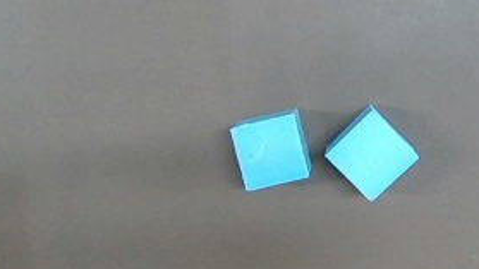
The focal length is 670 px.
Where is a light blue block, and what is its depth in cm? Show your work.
Location: (369, 151)
Edge pixels: (346, 129), (396, 178)
Size in the image = sqrt((396 - 346)^2 + (178 - 129)^2) = 70 px
Actual size: about 6.4 cm
Distance from the camera = focal length * actual size / size in the image = 670 * 6.4 / 70 = 61.3 cm
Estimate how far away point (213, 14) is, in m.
0.639
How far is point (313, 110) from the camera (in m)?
0.649
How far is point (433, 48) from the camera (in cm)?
63.3
